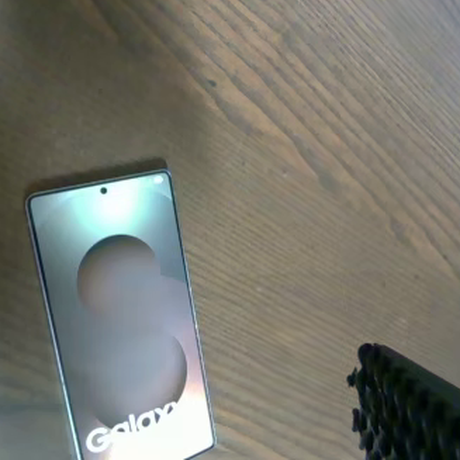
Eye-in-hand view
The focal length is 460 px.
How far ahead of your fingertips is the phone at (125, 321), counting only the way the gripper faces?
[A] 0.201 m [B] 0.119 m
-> B
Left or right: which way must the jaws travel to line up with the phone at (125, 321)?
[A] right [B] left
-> B
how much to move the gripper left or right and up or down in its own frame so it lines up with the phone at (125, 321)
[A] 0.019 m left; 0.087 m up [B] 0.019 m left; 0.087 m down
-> B
